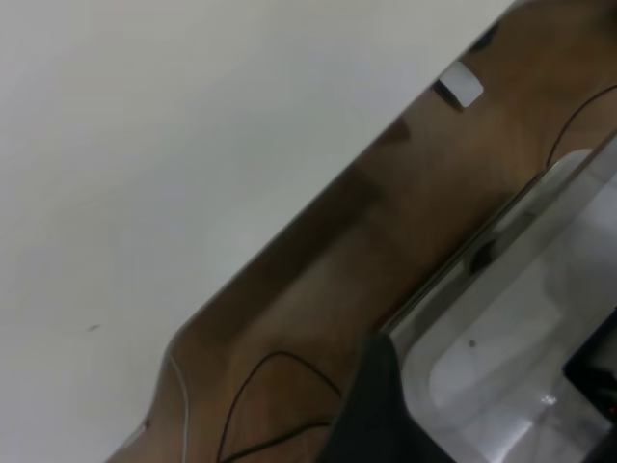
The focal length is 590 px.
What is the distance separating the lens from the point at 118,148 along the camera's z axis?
37.2 centimetres

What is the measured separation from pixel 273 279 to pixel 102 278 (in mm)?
714

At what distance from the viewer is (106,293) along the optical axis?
369 millimetres

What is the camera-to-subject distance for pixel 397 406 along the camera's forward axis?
0.095 metres

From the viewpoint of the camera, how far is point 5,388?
0.360 meters

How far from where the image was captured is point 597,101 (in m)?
1.180

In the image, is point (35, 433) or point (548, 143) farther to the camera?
point (548, 143)

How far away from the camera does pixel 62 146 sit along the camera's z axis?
0.366m

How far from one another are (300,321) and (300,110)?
714 millimetres

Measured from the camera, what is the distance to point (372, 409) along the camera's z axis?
0.094 m

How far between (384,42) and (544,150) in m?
0.849

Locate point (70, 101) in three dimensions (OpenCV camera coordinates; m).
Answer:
(-0.151, -0.085, 0.368)

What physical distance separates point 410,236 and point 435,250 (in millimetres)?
53

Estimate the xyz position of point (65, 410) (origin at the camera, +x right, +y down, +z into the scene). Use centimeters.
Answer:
(-15.2, 10.5, 36.4)

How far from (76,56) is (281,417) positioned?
0.786 meters

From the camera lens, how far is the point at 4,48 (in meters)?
0.367

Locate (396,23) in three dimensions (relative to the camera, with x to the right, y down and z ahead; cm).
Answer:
(5.6, -14.6, 40.5)

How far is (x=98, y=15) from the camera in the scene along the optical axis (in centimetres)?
37.5

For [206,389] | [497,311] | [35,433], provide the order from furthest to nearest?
1. [206,389]
2. [497,311]
3. [35,433]

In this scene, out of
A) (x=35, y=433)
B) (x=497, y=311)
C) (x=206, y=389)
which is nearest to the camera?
(x=35, y=433)

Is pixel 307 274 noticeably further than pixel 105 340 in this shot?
Yes

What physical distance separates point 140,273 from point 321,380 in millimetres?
722
